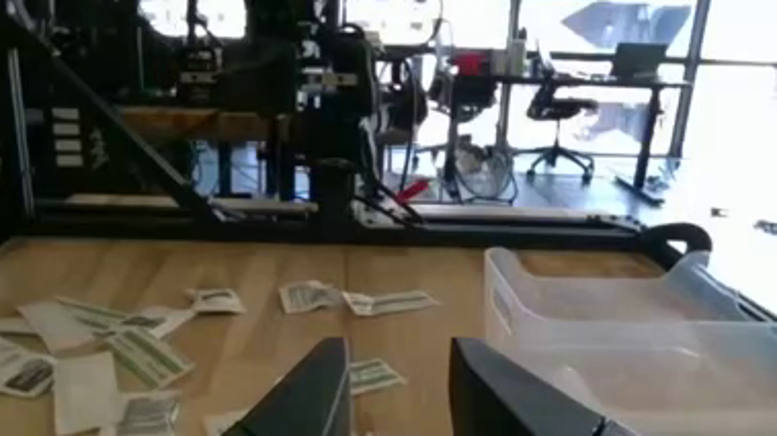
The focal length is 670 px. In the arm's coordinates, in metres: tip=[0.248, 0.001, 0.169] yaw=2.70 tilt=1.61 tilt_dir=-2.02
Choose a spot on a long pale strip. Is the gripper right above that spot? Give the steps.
Long pale strip: pixel (89, 398)
Spot straight below the gripper: below the picture
Error right in the picture ≈ -0.182 m
Error up in the picture ≈ 0.291 m
Picture right, in the arm's axes = (cos(yaw), sin(yaw)) = (cos(2.70), sin(2.70)) = (-0.904, 0.427)
Picture up, in the arm's axes = (-sin(yaw), cos(yaw)) = (-0.427, -0.904)
Move = error right · picture right + error up · picture up = -0.182 · (-0.904, 0.427) + 0.291 · (-0.427, -0.904) = (0.040, -0.341) m
New position = tip + move = (0.248, 0.001) + (0.040, -0.341) = (0.288, -0.340) m
Distance to move = √(0.040² + (-0.341)²) = 0.343 m
Lined up (within 0.02 m)? 0.343 ≥ 0.02, so no
